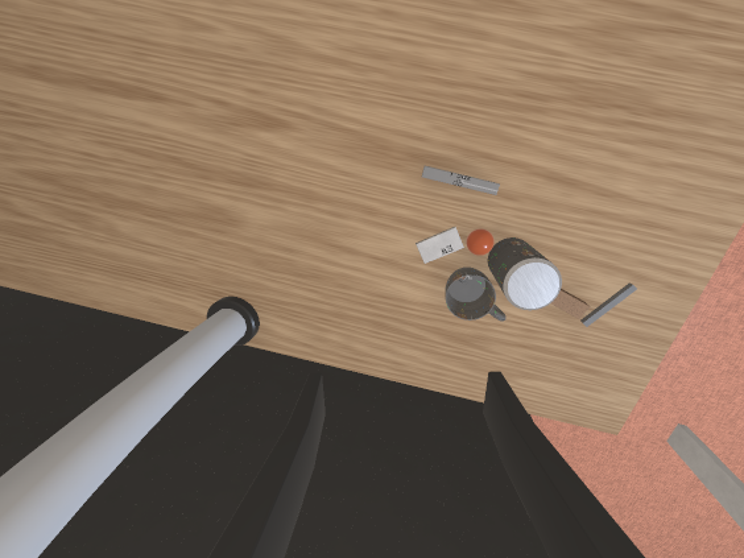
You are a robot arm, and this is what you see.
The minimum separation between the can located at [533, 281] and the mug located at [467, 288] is 0.3 inches.
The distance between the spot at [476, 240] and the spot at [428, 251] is 3.0 inches.
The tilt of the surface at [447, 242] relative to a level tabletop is 0°.
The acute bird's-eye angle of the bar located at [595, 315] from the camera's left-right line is 50°.
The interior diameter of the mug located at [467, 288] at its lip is 2.6 inches.
